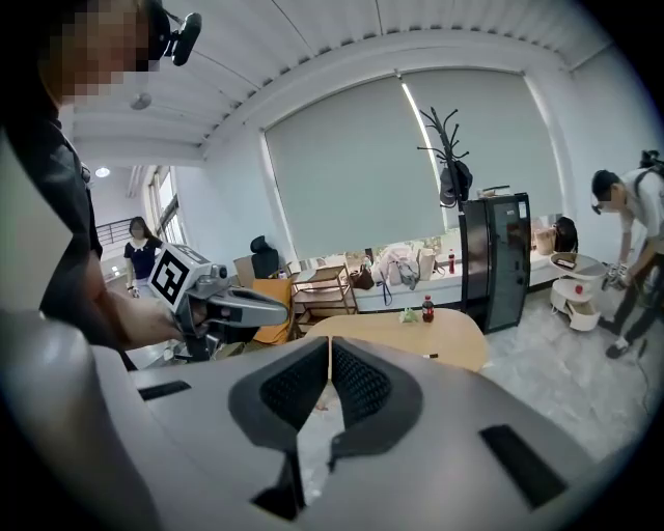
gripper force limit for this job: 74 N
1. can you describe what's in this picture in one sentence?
a fisheye view past a gripper's dark jaws shows a bright room with a few people, a wooden table, a dark cabinet and big window blinds.
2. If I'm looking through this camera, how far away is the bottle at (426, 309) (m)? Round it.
0.8 m.
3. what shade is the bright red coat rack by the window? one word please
black
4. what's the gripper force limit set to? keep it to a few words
74 N
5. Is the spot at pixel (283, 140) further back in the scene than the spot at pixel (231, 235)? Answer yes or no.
No.
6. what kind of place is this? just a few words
a bright indoor room
